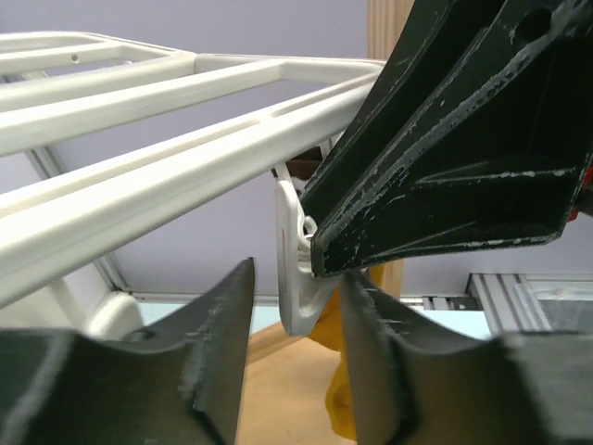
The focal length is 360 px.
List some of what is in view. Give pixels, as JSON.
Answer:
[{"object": "sock", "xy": [345, 389]}]

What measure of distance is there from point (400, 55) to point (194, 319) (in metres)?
0.11

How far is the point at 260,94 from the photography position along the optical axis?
0.52 m

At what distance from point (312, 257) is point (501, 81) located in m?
0.07

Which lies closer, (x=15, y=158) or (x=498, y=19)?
(x=498, y=19)

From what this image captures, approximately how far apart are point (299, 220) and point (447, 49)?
71 millimetres

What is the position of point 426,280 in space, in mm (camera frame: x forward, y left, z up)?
(670, -236, -102)

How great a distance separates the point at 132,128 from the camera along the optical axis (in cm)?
57.9

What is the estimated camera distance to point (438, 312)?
613 mm

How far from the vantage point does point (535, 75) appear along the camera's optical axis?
3.94 inches

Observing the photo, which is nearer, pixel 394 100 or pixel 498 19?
pixel 498 19

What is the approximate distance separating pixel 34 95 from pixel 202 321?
0.592 ft

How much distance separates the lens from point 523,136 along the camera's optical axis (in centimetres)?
11.2

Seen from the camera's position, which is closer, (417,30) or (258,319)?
(417,30)

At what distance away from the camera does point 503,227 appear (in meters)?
0.12

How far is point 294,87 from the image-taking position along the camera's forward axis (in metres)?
0.51

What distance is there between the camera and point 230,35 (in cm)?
48.1

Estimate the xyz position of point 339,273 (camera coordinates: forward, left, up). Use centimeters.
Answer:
(11.3, -1.2, -1.5)
